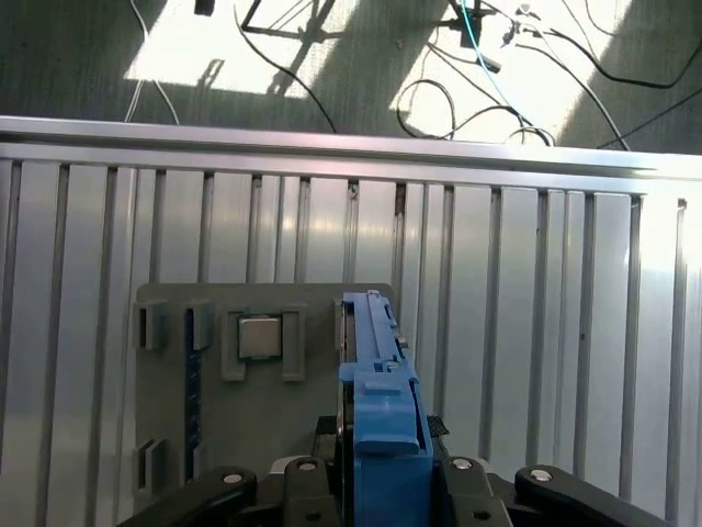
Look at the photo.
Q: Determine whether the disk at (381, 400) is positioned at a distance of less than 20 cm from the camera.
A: Yes.
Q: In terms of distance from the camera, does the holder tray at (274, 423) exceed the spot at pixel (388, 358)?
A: Yes.
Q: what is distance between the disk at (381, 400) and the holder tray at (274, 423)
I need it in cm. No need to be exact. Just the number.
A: 24
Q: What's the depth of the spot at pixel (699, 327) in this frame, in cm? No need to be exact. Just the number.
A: 36
